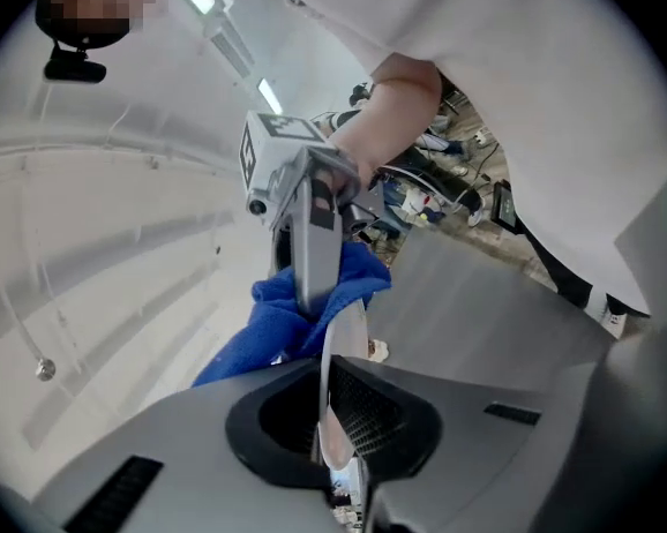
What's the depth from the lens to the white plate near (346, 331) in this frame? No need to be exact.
14 cm
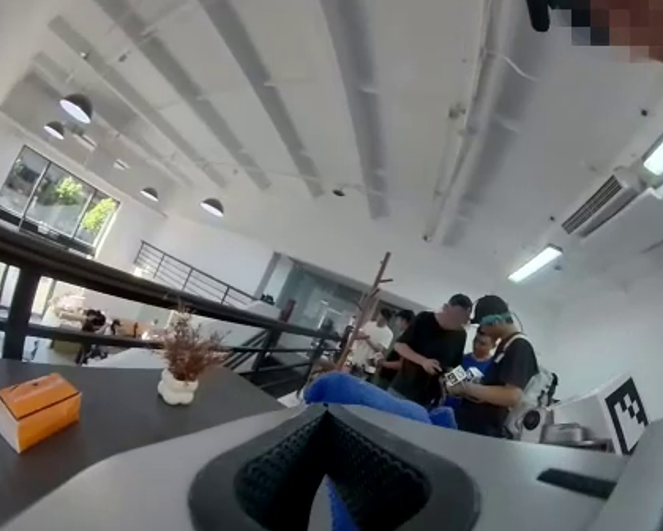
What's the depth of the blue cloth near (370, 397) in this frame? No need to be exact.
15 cm
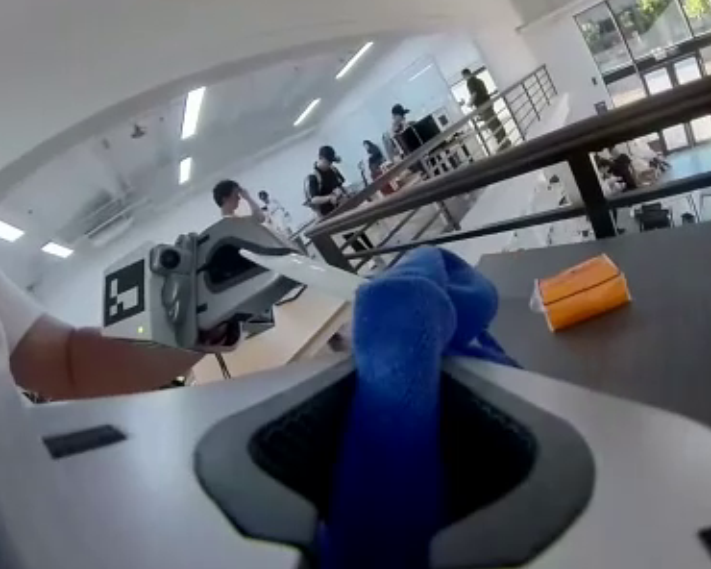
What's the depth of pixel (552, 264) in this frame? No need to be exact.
63 cm
